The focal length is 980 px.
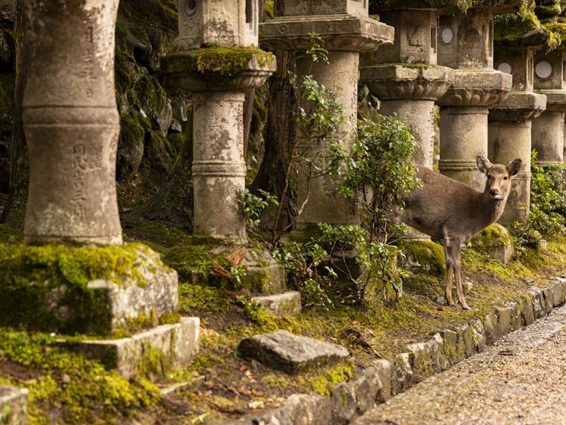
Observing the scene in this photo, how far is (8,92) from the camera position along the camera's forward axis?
11740 millimetres

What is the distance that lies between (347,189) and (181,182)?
9.98 feet

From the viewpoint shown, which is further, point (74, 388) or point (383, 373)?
point (383, 373)

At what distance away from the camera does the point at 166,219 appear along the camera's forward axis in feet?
35.0

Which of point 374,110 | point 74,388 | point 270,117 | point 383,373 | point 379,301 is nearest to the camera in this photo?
point 74,388

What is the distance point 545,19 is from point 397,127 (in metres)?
7.76

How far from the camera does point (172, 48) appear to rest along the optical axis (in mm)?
14086

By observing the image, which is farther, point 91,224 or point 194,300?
point 194,300

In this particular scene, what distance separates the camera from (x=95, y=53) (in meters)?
5.84

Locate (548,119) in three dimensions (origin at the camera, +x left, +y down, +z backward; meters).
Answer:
(-4.32, -1.52, -15.84)

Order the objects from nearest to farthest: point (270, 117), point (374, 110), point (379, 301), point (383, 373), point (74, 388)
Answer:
point (74, 388) < point (383, 373) < point (379, 301) < point (270, 117) < point (374, 110)

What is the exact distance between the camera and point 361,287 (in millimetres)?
8302

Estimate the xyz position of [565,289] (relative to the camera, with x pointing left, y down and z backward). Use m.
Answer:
(-3.46, 0.95, -11.97)

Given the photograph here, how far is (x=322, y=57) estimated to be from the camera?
8.63 metres

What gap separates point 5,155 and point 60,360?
6607mm

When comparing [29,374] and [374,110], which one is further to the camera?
[374,110]

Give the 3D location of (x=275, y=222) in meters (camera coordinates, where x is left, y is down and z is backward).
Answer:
(0.06, 0.08, -8.02)

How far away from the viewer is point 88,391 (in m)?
5.12

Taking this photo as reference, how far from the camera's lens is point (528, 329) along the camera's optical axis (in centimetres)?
999

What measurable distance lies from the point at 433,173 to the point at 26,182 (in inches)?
156

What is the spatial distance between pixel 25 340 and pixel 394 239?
4791mm

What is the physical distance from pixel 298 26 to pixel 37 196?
11.4 feet

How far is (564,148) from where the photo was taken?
17.3 m
